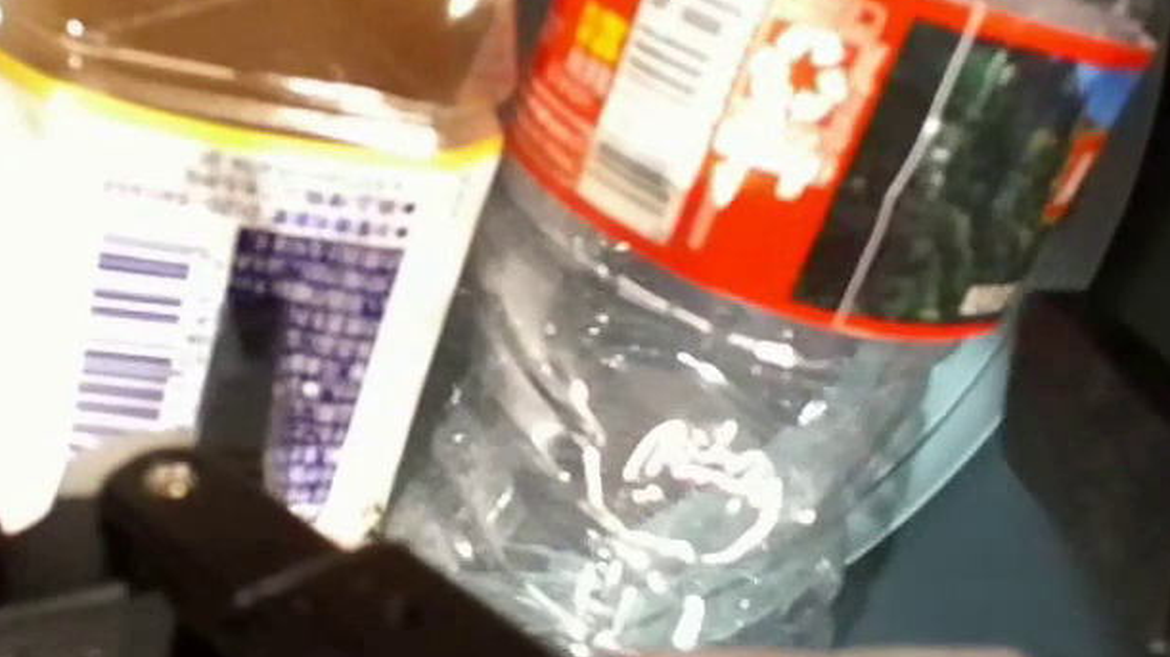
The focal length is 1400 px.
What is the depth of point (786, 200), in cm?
15.0
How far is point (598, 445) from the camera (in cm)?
17.0
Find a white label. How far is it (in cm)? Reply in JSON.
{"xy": [159, 232], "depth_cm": 15.1}
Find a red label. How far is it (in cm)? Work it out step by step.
Location: (816, 127)
Endpoints: (541, 39), (1063, 213)
Apparent size = √((1063 - 541)² + (213 - 39)²) = 550 px
Actual size ≈ 6.2 cm
Distance from the camera = focal length · actual size / apparent size = 1400 · 6.2 / 550 = 15.8 cm
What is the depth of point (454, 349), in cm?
17.6
